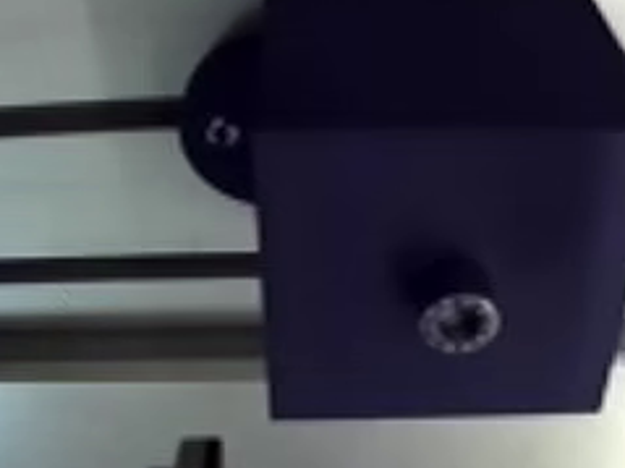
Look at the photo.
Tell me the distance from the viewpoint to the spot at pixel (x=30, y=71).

The depth of the spot at pixel (x=30, y=71) is 24.1 cm.

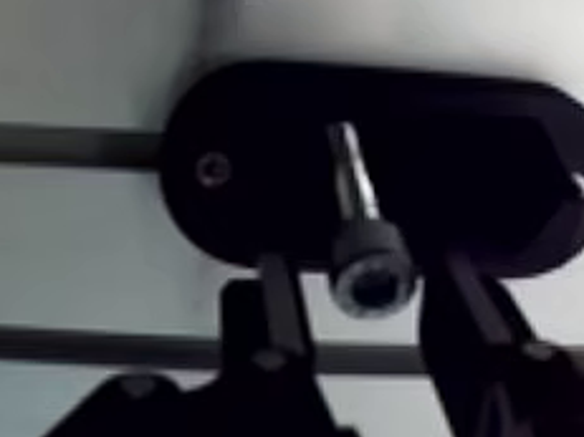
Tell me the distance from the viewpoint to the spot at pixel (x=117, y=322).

The depth of the spot at pixel (x=117, y=322) is 22.3 cm.

